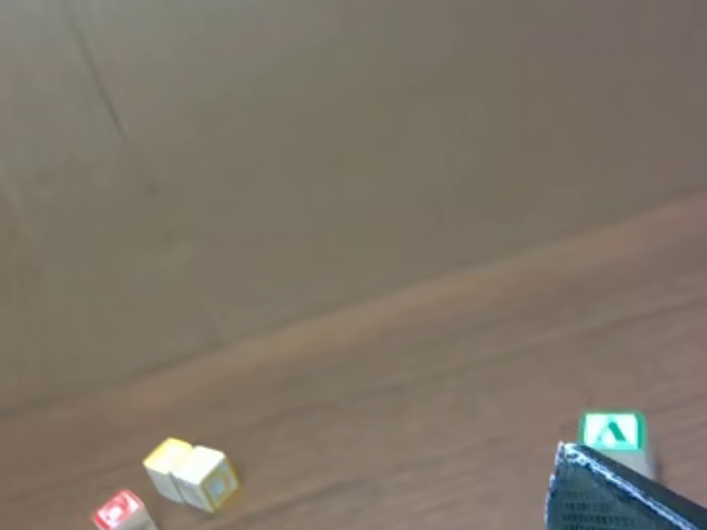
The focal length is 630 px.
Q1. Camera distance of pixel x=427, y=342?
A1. Looks like 54 centimetres.

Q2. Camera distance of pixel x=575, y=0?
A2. Looks like 56 centimetres.

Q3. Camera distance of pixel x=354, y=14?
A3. Looks like 55 centimetres.

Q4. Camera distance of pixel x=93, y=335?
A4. Looks like 65 centimetres.

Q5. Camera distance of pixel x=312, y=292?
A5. Looks like 65 centimetres.

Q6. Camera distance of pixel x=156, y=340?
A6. Looks like 66 centimetres.

